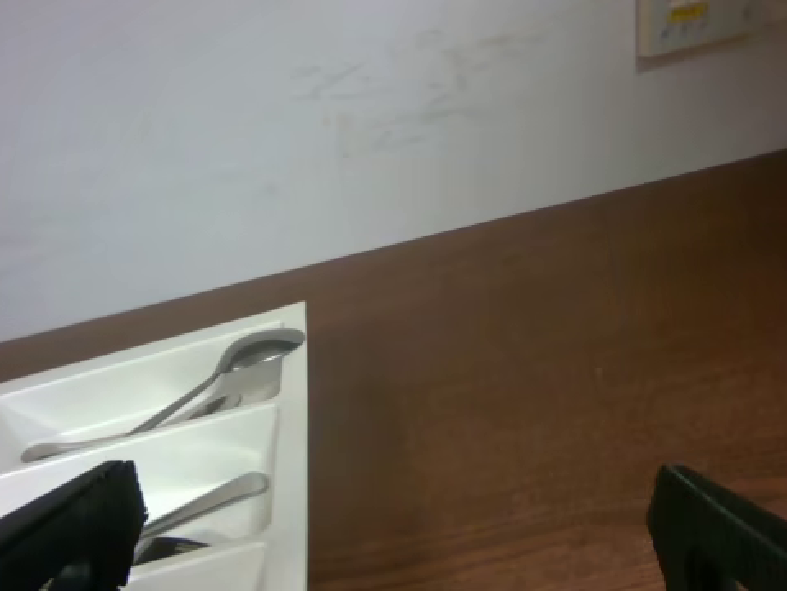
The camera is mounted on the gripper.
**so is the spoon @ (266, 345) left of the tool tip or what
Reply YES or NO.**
YES

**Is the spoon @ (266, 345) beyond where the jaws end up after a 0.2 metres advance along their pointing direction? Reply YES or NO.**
YES

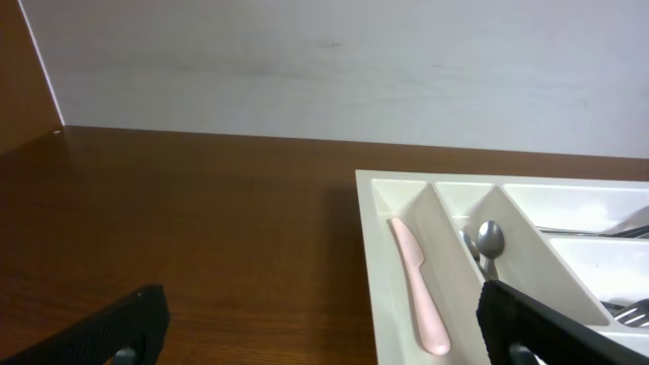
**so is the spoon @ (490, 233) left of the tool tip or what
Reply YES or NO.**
NO

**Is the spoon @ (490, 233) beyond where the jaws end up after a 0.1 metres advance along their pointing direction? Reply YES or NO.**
YES

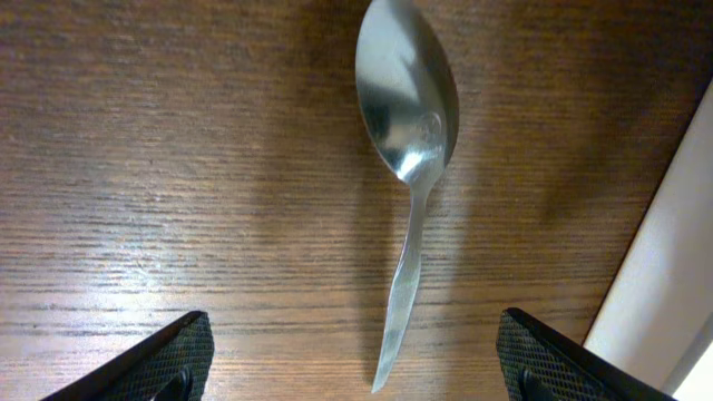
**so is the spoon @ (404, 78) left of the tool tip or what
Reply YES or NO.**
NO

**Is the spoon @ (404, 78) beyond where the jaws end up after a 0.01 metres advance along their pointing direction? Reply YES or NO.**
YES

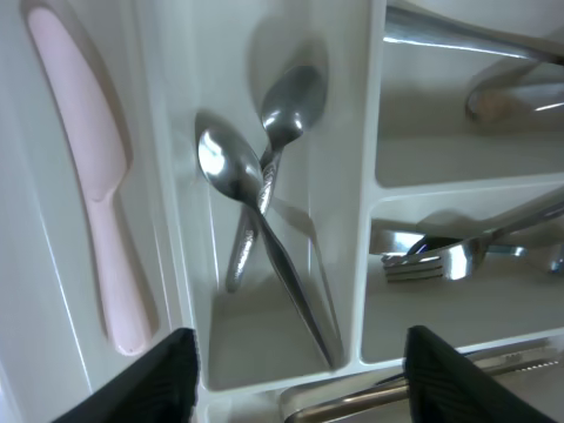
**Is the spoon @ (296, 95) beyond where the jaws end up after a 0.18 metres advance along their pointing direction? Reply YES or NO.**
NO

